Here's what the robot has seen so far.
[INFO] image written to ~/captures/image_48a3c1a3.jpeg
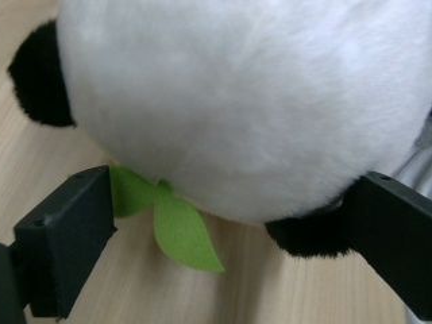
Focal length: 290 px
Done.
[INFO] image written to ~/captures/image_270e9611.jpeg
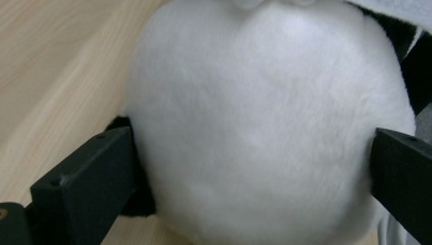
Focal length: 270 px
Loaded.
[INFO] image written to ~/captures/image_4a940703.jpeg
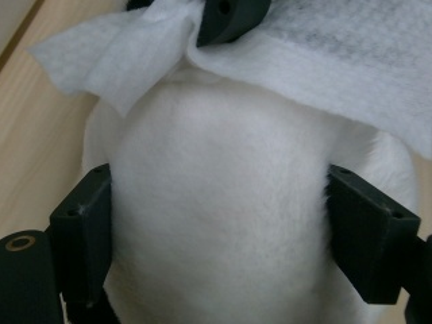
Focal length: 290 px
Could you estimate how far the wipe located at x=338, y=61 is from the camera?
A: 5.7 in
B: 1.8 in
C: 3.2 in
C
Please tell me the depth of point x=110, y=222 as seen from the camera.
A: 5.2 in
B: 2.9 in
B
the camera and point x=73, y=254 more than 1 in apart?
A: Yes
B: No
A
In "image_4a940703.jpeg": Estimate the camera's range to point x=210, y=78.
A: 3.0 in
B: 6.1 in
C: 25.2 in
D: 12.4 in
A
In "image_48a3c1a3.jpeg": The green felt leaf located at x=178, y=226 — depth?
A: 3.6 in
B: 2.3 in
A
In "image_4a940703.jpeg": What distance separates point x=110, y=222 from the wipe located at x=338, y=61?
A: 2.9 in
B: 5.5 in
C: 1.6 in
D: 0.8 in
A
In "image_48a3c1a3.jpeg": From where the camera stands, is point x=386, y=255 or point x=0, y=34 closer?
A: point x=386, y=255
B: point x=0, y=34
A
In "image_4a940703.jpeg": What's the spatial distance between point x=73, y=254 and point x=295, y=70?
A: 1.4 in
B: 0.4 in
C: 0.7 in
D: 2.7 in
D
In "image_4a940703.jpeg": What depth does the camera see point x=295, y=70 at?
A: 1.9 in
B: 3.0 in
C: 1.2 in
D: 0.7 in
B
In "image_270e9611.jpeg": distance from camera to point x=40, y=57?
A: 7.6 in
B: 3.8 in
A
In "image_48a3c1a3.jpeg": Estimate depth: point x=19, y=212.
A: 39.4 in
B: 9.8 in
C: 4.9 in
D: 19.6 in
C
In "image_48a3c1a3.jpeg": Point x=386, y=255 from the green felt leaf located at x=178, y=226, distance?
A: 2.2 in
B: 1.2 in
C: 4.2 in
A
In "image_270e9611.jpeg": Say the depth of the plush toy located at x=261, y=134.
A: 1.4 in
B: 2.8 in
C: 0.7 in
B
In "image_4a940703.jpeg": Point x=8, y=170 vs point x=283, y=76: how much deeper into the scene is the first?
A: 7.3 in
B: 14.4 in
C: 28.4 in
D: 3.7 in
D
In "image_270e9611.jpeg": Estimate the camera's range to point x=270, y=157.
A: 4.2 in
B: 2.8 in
B
